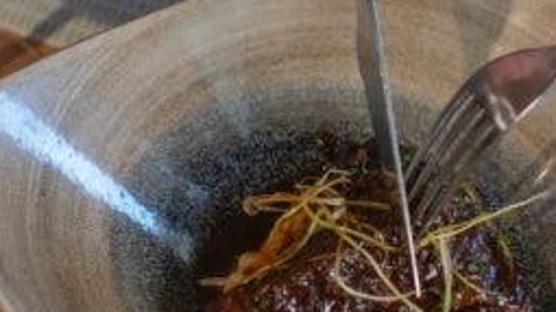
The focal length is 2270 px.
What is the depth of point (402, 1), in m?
0.752
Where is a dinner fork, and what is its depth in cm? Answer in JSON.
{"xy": [539, 75], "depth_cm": 70.8}
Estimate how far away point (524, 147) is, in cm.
73.2
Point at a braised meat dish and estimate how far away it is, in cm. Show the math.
Position in the image: (365, 306)
Endpoints: (208, 306), (530, 306)
Span in pixels = 530 - 208 = 322 px
Actual span: about 9.7 cm
Depth = focal length * actual span / span in pixels = 2270 * 9.7 / 322 = 68.4 cm
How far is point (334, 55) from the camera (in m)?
0.751
